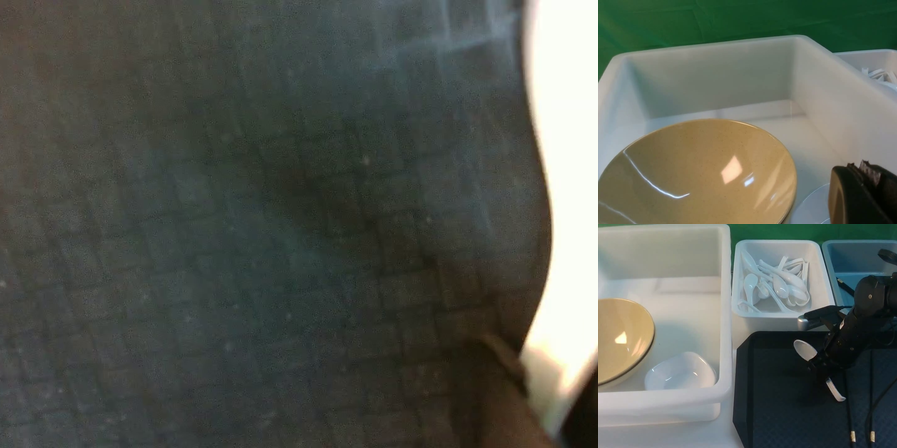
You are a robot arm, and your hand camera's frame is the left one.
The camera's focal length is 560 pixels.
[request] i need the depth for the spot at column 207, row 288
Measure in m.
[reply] 0.139 m
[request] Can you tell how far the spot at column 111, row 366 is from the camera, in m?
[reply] 0.150 m
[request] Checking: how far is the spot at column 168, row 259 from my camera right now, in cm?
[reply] 14.0 cm
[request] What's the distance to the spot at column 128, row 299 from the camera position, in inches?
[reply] 5.7 in
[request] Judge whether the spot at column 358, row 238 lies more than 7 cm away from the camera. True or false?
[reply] True
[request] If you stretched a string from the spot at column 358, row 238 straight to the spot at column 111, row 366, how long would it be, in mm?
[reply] 74 mm
